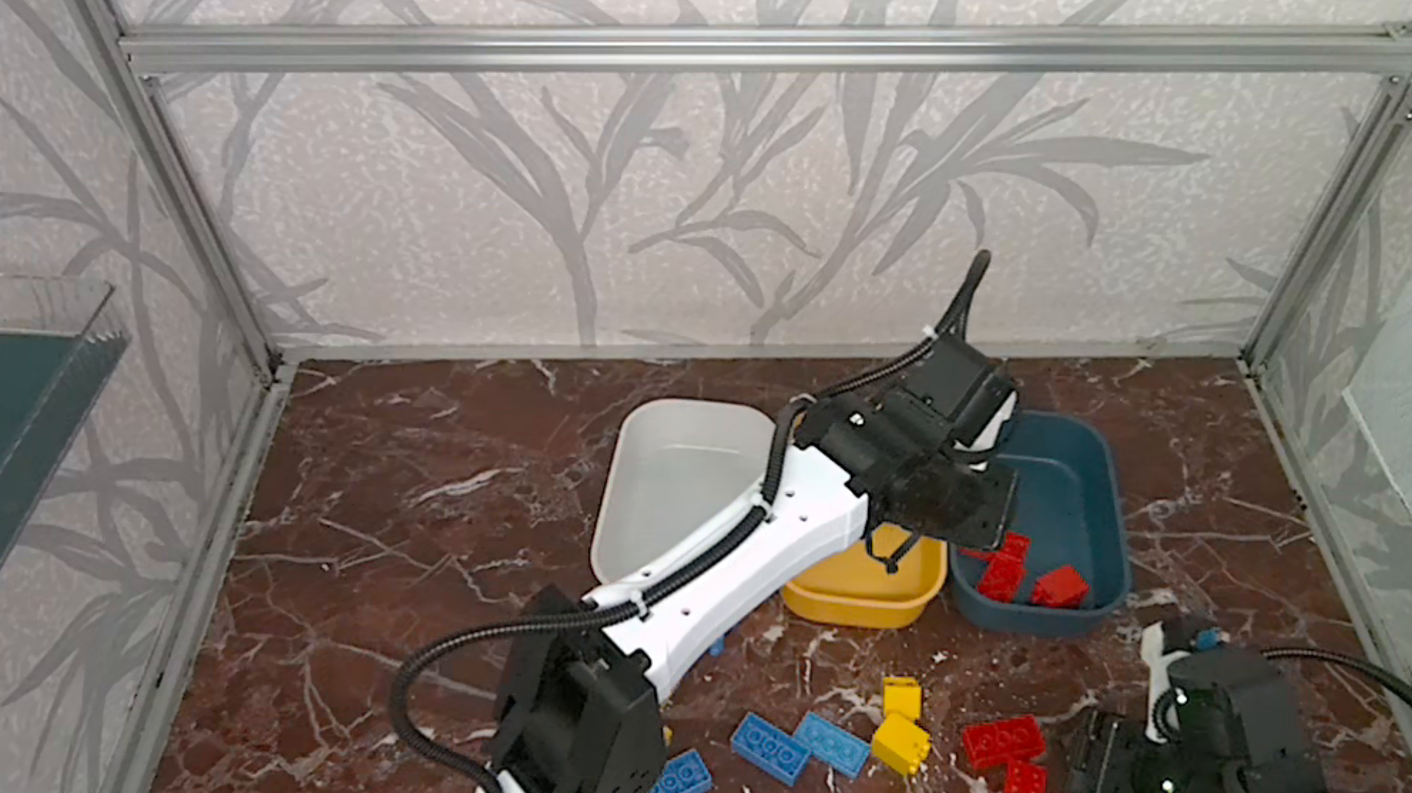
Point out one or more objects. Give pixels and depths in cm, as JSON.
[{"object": "blue brick", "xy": [818, 736], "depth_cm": 93.0}, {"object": "blue brick", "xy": [765, 745], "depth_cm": 90.7}, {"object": "red small brick", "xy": [1063, 587], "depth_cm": 98.8}, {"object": "red brick wide", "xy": [1019, 739], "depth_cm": 91.0}, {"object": "yellow brick", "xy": [899, 739], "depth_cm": 90.3}]
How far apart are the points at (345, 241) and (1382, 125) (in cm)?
106.0
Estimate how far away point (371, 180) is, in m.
1.09
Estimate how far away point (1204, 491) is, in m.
1.11
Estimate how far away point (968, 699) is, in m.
0.96
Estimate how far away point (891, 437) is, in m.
0.67
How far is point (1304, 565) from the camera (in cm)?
105.3
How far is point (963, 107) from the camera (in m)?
1.04
